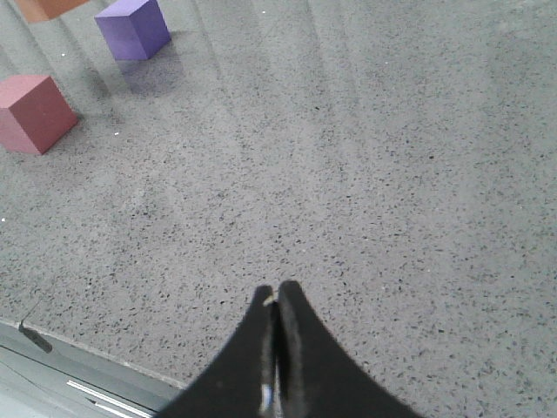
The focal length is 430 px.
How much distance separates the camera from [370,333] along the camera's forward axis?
242 mm

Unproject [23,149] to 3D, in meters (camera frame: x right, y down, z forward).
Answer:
(-0.270, -0.053, 0.463)

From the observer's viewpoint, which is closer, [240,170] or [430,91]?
[240,170]

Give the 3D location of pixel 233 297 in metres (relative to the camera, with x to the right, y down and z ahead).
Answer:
(-0.027, 0.064, 0.279)

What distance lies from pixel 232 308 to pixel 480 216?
6.79 inches

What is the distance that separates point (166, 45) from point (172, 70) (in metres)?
0.083

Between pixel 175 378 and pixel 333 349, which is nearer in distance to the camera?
pixel 333 349

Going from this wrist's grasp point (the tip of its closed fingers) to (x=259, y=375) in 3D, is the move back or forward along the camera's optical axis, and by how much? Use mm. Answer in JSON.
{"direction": "back", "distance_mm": 44}

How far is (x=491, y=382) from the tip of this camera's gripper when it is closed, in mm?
152

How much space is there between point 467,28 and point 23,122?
470mm

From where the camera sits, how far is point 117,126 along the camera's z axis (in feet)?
1.532

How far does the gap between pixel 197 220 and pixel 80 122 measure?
0.804 feet

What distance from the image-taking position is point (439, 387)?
0.705 ft

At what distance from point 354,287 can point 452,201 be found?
0.096 metres

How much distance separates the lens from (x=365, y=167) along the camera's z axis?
0.340 meters

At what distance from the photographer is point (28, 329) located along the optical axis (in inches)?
11.84

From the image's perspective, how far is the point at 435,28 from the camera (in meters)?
0.477

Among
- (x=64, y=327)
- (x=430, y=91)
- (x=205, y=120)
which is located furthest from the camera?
(x=205, y=120)

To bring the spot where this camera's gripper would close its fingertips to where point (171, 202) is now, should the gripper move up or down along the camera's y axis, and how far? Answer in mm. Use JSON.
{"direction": "up", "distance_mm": 29}

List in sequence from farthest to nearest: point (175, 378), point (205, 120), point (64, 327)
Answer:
point (205, 120) > point (64, 327) > point (175, 378)

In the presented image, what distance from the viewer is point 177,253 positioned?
315 millimetres

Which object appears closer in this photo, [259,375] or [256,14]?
[259,375]

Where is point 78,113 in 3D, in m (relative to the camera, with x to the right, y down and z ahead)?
(-0.231, -0.100, 0.506)

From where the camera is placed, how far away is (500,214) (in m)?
0.281

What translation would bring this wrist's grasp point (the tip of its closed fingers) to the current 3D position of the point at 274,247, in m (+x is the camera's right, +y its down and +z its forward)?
(-0.004, 0.002, 0.184)

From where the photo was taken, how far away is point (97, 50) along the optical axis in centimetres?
63.8
